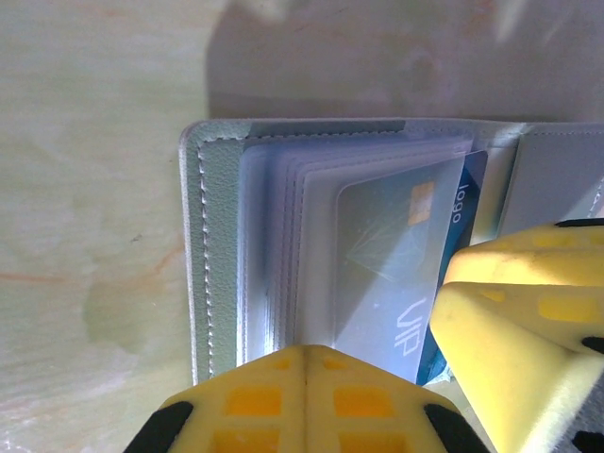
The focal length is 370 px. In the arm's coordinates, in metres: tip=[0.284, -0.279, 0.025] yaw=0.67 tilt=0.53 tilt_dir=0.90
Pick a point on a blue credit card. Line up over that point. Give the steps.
Blue credit card: at (432, 362)
Going straight down, the gripper lands at: (306, 342)
Offset right in the picture: about 0.051 m
Offset up in the picture: about -0.029 m
Picture right, in the arm's axes = (cos(yaw), sin(yaw)) = (cos(0.67), sin(0.67)) = (0.784, 0.621)
Picture up, in the arm's axes = (-sin(yaw), cos(yaw)) = (-0.621, 0.784)
Move = offset right * picture right + offset up * picture up = 0.051 * (0.784, 0.621) + (-0.029) * (-0.621, 0.784) = (0.058, 0.009) m
Goal = tip + move = (0.284, -0.279) + (0.058, 0.009) = (0.342, -0.270) m
Length of the move = sqrt(0.058^2 + 0.009^2) = 0.059 m
Lined up before the move (within 0.02 m)? 0.059 >= 0.02, so no
